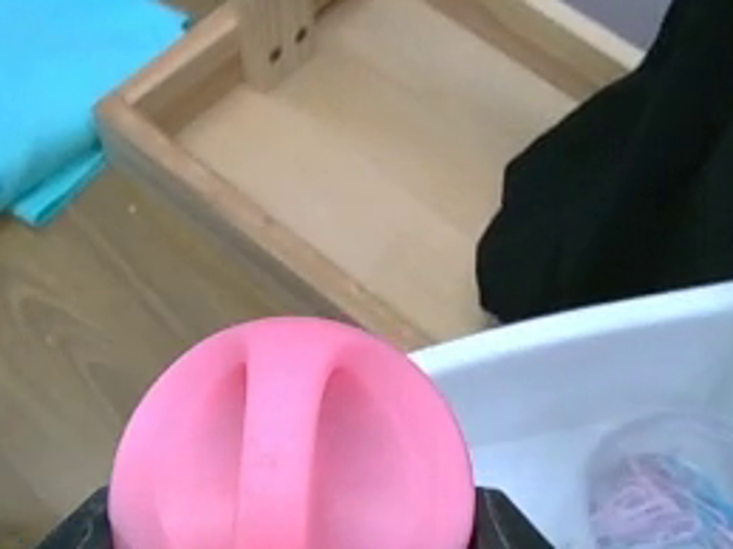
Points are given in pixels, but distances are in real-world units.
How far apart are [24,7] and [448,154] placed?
273mm

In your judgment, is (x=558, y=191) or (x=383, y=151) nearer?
(x=558, y=191)

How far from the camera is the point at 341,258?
619 mm

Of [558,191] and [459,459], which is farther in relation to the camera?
[558,191]

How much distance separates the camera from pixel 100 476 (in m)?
0.56

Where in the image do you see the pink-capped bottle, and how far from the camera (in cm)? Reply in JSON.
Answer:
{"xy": [290, 505], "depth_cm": 11.2}

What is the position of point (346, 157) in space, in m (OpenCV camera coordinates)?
(-0.012, -0.067, 0.655)

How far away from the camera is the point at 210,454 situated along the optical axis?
0.12 m

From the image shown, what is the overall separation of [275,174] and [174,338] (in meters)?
0.12

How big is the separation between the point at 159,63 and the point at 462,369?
1.255 feet

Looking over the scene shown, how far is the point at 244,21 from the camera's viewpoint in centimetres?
63.7

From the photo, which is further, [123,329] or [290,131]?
[290,131]

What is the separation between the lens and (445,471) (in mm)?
123

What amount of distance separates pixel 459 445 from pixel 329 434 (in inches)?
0.66

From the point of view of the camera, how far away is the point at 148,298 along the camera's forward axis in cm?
61.1

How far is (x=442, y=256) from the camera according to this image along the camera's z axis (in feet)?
2.03

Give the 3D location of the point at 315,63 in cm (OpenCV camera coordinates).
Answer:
(-3.1, -12.8, 69.2)

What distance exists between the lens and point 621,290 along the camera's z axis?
46.4 cm
